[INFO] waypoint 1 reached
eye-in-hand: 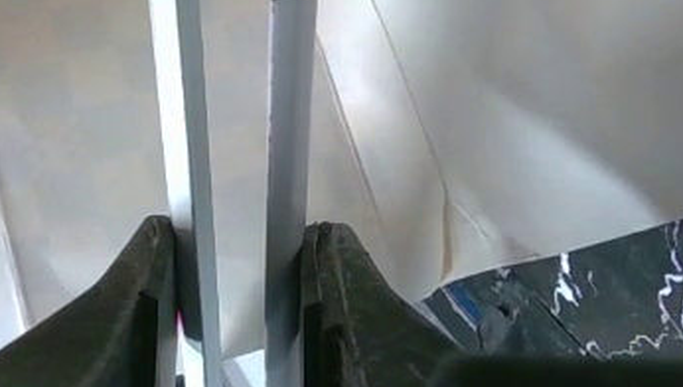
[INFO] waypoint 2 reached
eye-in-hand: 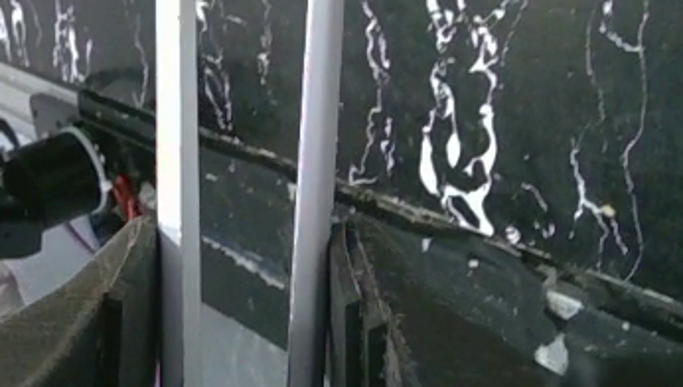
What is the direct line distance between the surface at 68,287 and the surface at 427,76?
26.6 cm.
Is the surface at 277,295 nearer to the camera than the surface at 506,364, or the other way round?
The surface at 506,364.
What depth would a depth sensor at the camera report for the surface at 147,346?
11.5 cm.
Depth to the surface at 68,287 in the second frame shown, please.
10.8 cm.
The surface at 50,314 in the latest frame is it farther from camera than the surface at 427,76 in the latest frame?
No.
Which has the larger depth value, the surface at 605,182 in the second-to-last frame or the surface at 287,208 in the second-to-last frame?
The surface at 605,182 in the second-to-last frame.
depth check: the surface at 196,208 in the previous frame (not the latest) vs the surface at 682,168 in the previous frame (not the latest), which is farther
The surface at 682,168 in the previous frame (not the latest).
